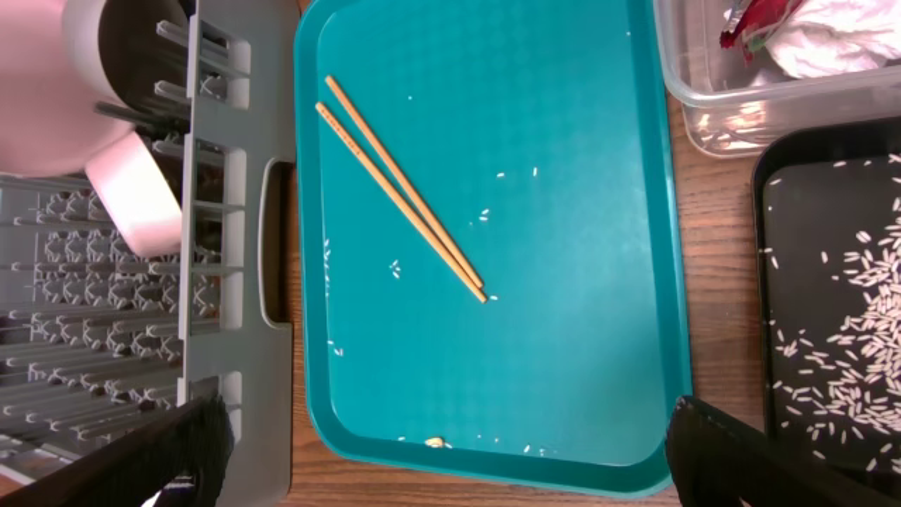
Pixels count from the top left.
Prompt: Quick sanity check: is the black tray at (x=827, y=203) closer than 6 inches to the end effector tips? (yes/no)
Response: no

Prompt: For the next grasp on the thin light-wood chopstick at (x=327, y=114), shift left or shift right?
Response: left

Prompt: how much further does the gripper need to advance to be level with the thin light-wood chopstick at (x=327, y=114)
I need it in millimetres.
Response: approx. 356 millimetres

